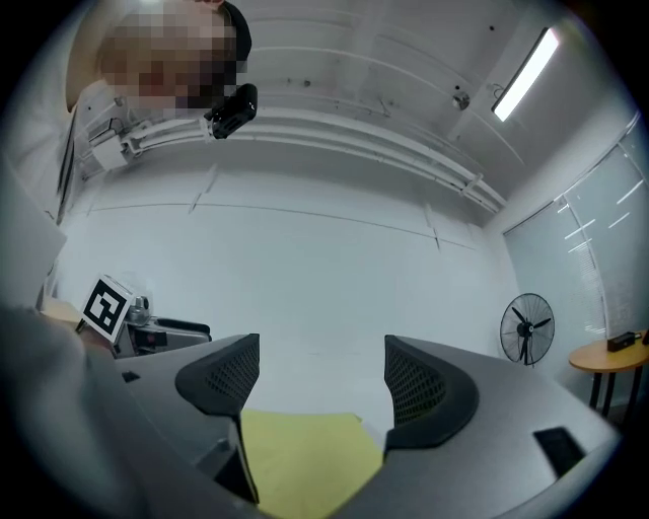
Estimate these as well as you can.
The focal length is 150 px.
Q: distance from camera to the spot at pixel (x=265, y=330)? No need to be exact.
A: 87 centimetres
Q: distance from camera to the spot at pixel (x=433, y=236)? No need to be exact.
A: 144 centimetres
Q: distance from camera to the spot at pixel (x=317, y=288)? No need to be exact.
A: 103 centimetres
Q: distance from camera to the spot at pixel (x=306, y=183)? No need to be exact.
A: 143 centimetres
